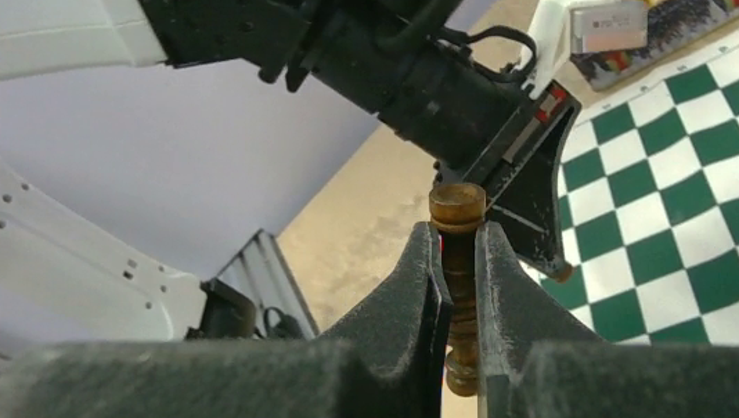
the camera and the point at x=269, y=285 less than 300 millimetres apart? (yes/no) no
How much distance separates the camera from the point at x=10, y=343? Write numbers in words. seven hundred seventy-seven millimetres
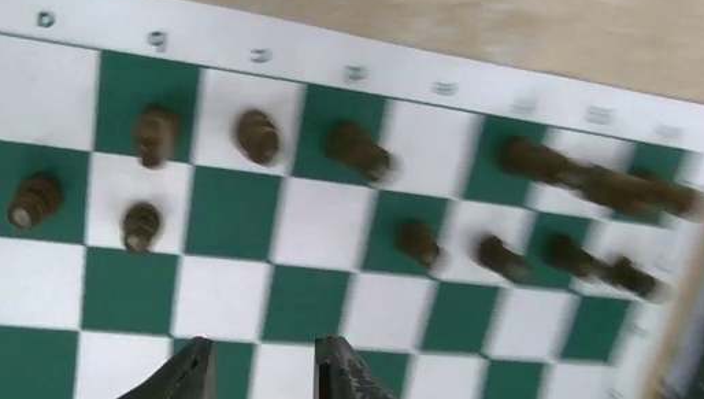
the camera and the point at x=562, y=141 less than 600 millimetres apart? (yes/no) yes
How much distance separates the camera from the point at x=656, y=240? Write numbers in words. two hundred ninety millimetres
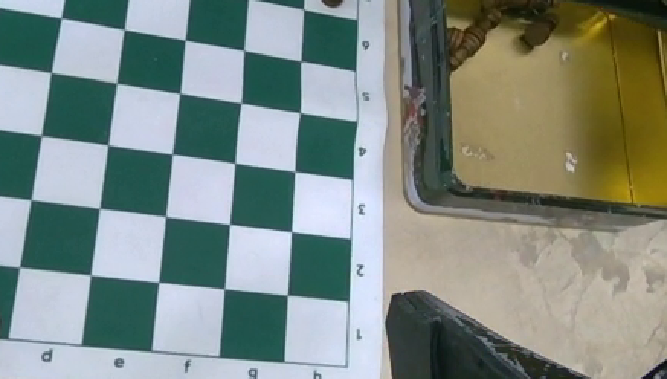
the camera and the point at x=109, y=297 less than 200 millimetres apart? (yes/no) no
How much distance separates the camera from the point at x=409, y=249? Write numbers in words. four hundred thirteen millimetres
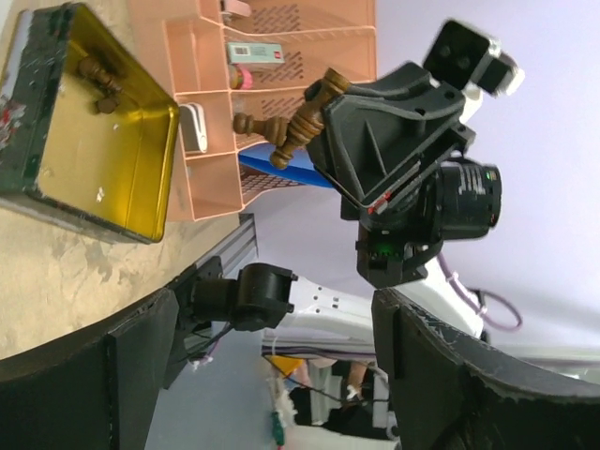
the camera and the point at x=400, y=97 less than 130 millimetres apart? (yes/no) no
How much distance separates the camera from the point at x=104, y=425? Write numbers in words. eighty-nine millimetres
